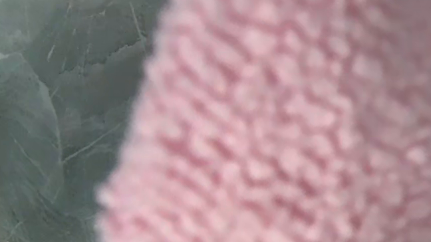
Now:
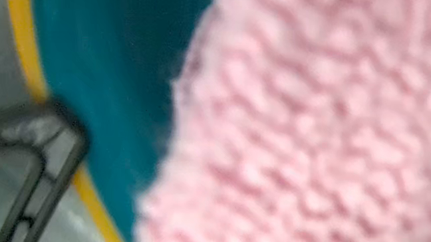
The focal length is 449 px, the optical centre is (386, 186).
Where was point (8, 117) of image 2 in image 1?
moved
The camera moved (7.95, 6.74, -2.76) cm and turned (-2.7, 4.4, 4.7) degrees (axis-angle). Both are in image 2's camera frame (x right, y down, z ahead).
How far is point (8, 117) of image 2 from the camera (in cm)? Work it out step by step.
Match in image 1: it moved, so can't triangulate
Estimated depth: about 13.3 cm
